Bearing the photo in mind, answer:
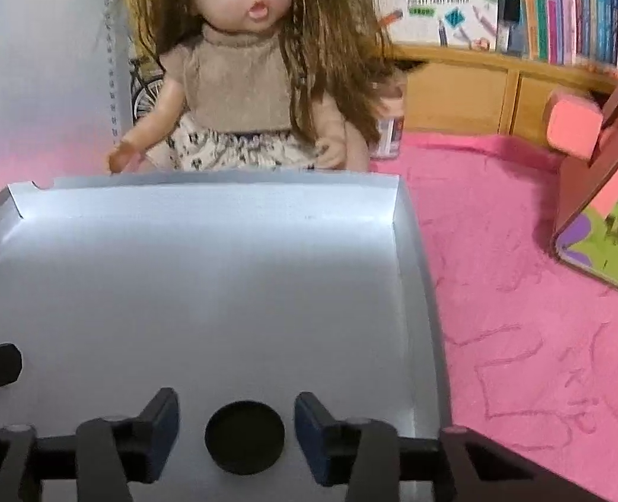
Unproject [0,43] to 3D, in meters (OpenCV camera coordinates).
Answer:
(-0.270, -0.202, 0.300)

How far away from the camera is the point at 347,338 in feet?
0.718

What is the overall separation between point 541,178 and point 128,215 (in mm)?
346

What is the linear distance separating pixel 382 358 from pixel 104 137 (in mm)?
280

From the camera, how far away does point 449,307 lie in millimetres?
240

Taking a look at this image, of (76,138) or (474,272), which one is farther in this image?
(76,138)

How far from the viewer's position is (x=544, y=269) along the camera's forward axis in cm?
26.6

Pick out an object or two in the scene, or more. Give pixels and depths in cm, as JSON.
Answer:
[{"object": "black round cap", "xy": [245, 436], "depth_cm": 17.2}, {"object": "long-haired doll", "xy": [247, 52], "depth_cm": 29.4}]

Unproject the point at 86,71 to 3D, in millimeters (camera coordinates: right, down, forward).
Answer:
(-177, -154, 312)

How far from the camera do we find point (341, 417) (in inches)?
7.27

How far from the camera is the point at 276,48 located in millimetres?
294

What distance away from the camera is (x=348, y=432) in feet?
0.306

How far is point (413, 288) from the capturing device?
22.5 centimetres

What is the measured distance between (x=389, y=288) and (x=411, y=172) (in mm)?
145

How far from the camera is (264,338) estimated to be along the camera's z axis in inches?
8.58

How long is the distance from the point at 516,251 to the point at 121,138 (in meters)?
0.310

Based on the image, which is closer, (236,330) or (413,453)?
(413,453)

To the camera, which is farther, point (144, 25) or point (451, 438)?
point (144, 25)
